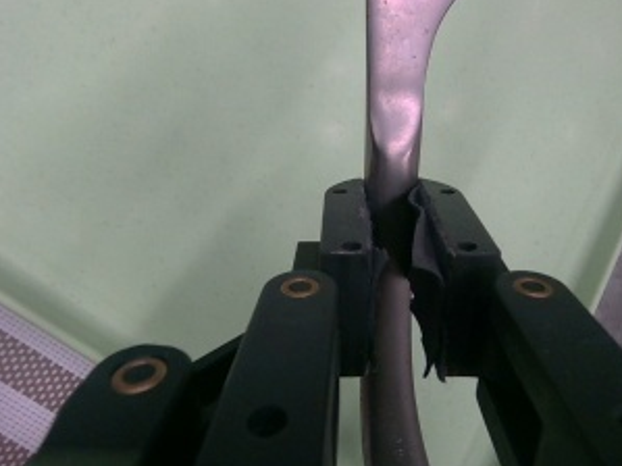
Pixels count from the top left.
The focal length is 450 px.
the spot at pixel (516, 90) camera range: 19 cm
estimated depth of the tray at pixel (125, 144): 16 cm
